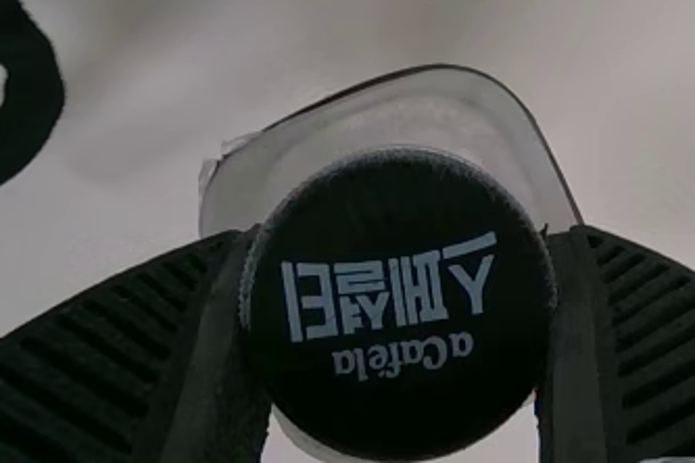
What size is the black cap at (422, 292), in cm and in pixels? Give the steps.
Actual span ≈ 3.6 cm
Edges: (264, 378), (536, 232)
Apparent span = √((536 − 264)² + (378 − 232)²) = 309 px
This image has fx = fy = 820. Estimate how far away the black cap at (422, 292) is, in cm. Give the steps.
Distance from the camera = focal length × actual span / apparent span = 820 × 3.6 / 309 = 9.6 cm
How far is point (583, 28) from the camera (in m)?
0.382
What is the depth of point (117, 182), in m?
0.369
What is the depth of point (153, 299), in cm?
10.0
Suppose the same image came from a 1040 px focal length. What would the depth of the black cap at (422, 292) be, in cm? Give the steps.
Distance from the camera = focal length × actual span / apparent span = 1040 × 3.6 / 309 = 12.1 cm
